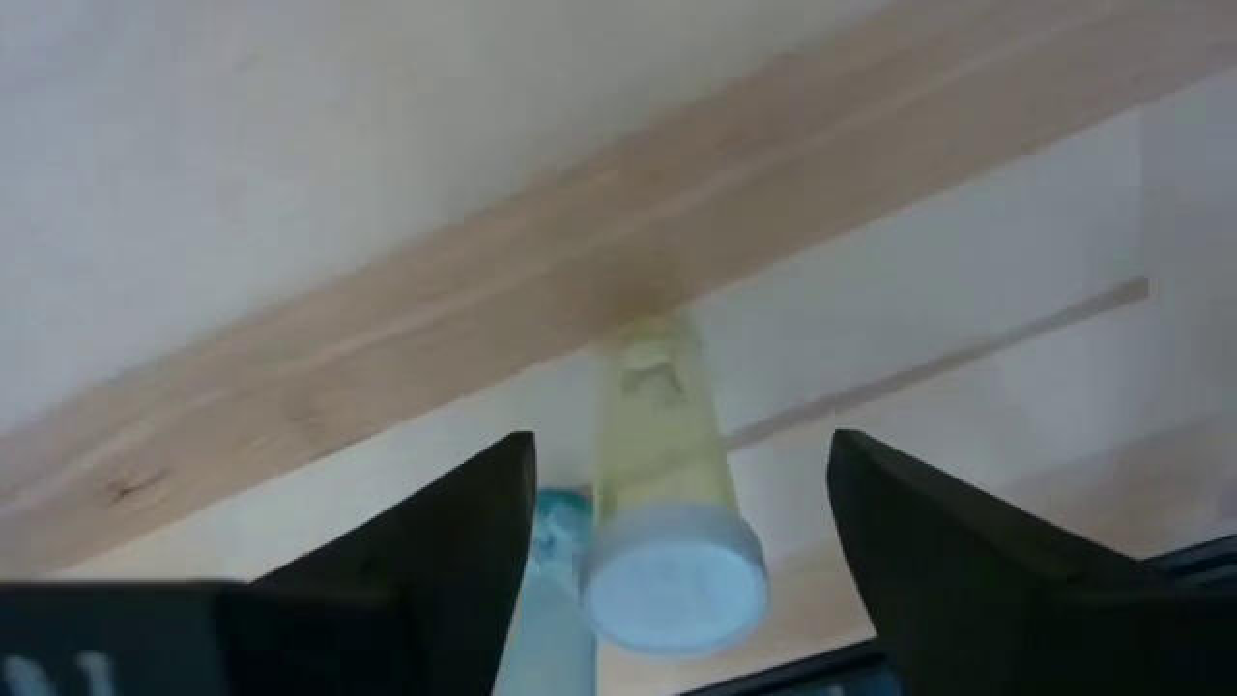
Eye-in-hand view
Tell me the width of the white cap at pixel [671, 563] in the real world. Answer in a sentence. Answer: The physical width of the white cap at pixel [671, 563] comes out to 2.5 centimeters.
